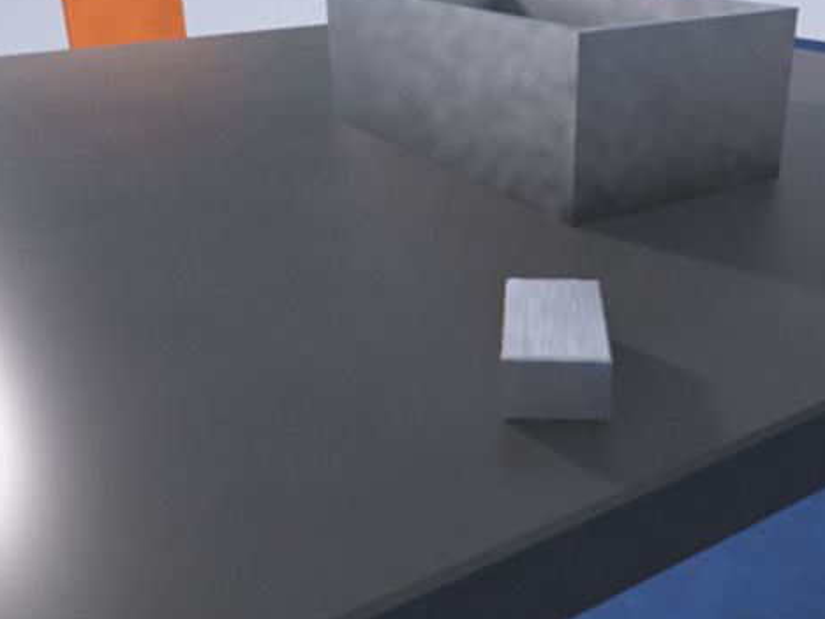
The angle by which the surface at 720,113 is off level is 90°.
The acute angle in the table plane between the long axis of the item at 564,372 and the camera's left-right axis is 83°.
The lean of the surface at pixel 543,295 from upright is 90°.
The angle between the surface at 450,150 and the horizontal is 90°.
